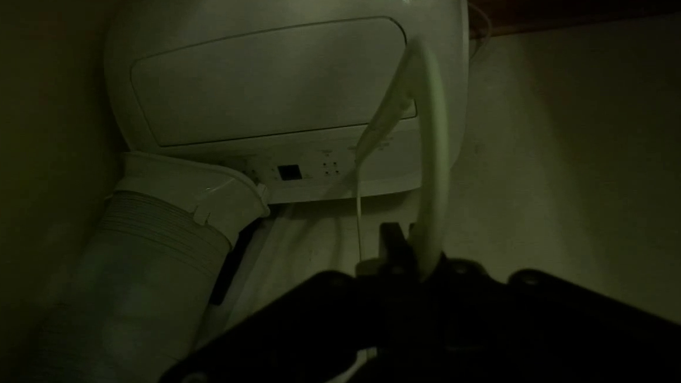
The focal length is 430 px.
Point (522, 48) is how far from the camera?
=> 89 cm
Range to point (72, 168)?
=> 50 cm
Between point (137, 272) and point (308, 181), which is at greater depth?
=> point (308, 181)
